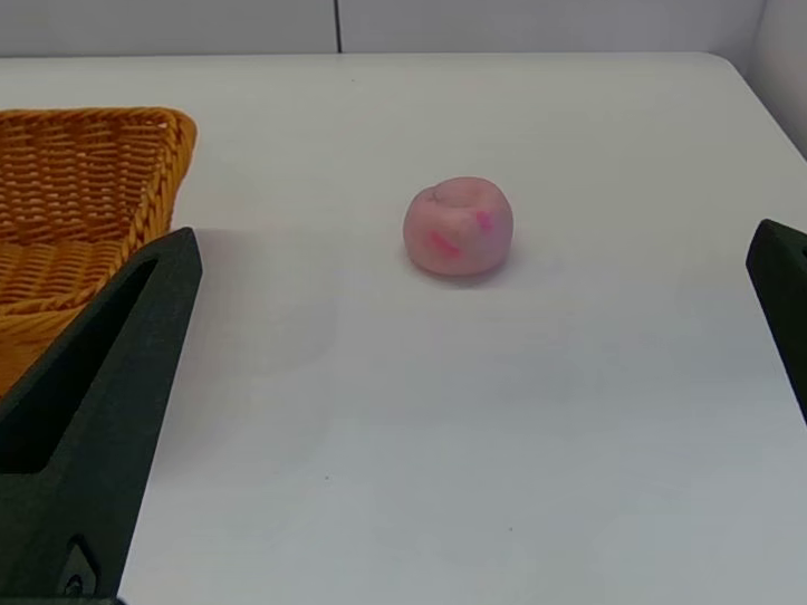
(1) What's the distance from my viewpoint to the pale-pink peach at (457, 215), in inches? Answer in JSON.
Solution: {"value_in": 15.5}
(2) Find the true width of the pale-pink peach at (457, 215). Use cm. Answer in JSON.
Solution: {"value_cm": 6.1}
